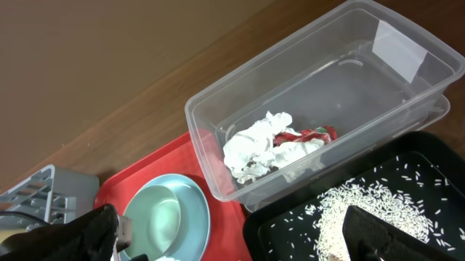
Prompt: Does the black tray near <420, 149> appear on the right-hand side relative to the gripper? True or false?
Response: true

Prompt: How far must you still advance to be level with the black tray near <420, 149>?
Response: approx. 7.8 inches

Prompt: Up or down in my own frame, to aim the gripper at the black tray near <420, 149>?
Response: down

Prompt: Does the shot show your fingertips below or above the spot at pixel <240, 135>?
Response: below

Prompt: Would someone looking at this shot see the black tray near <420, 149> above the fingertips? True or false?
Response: true

